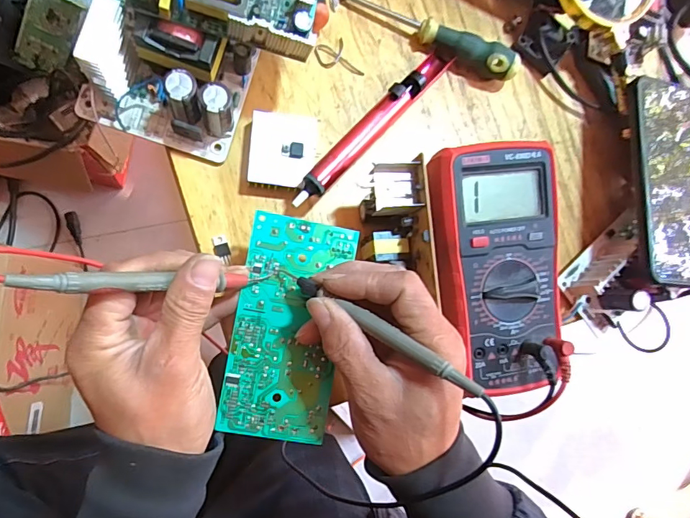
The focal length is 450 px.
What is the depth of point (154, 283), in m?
0.242
